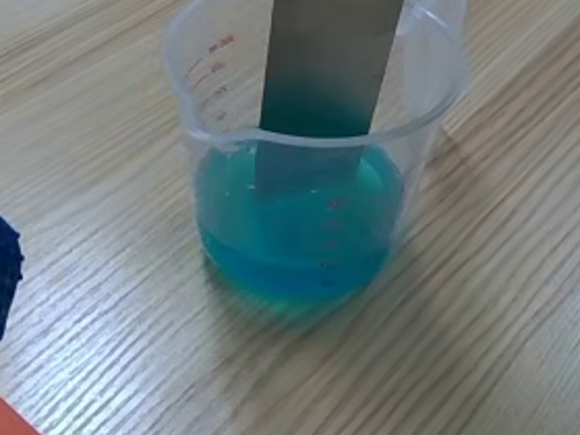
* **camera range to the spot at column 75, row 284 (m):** 0.292
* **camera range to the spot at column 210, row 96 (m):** 0.292
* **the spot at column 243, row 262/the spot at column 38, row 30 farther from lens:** spot at column 38, row 30
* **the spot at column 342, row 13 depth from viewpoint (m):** 0.233
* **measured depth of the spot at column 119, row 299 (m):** 0.289
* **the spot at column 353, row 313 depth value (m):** 0.290
